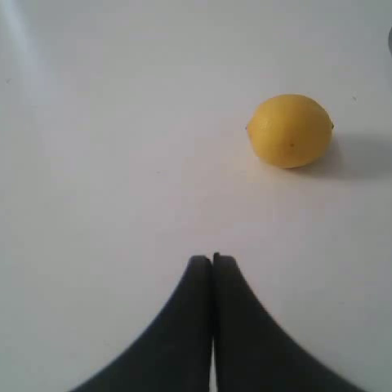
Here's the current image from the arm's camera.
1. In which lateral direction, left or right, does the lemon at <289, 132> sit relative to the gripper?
The answer is right.
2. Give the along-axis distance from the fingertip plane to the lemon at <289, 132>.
0.173 m ahead.
